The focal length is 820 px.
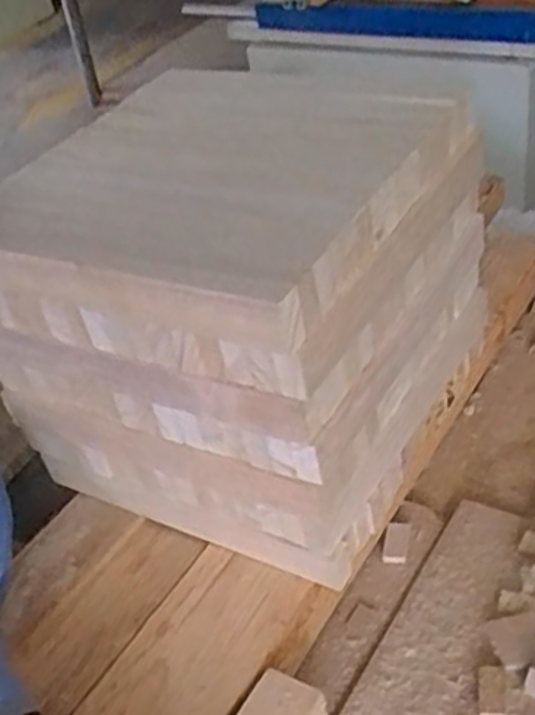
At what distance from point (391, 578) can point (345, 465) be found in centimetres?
10.1

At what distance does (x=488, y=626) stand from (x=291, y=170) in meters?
0.252

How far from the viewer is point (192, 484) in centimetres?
43.4

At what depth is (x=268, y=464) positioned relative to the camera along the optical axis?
0.385 metres

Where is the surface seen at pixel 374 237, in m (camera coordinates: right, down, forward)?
(0.048, -0.053, 0.370)

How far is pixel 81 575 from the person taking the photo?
18.22 inches

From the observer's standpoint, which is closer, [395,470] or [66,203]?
[66,203]

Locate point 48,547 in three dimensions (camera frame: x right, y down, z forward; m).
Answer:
(-0.126, 0.110, 0.474)

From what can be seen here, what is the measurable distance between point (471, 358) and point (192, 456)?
0.698 ft

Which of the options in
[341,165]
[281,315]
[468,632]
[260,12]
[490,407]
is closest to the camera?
[281,315]

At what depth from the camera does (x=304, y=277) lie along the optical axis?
327mm

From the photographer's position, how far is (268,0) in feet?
4.059

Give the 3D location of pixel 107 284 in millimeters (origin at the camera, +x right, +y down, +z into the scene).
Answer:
(-69, -31, 360)

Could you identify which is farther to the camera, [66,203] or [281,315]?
[66,203]

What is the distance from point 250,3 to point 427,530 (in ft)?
3.211

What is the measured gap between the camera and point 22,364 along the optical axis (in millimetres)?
449

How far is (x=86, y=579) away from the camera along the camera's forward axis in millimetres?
461

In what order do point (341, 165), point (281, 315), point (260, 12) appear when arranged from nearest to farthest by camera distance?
1. point (281, 315)
2. point (341, 165)
3. point (260, 12)

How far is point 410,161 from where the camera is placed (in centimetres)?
39.0

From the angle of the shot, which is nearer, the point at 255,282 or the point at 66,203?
the point at 255,282

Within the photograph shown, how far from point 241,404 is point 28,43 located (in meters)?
2.559

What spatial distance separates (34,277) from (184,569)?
0.178 metres

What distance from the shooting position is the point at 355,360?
38.4cm
